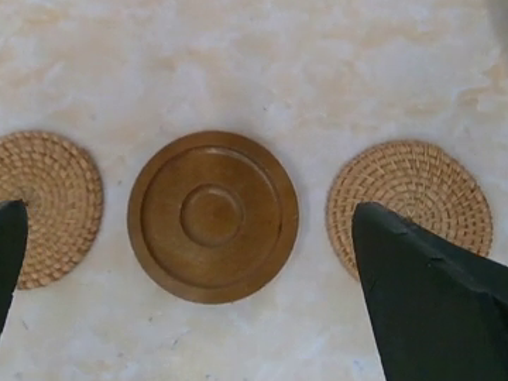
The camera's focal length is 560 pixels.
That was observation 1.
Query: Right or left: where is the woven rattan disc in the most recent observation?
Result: left
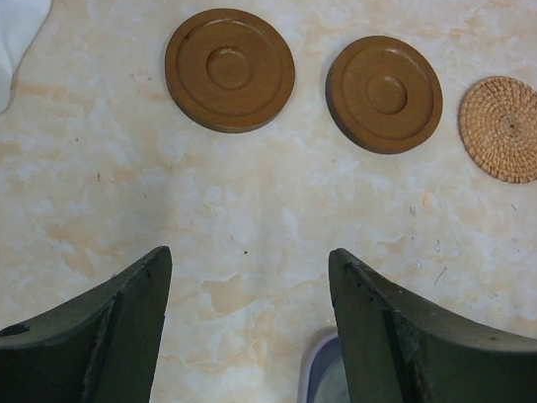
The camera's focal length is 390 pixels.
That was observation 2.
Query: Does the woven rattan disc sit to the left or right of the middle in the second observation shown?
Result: right
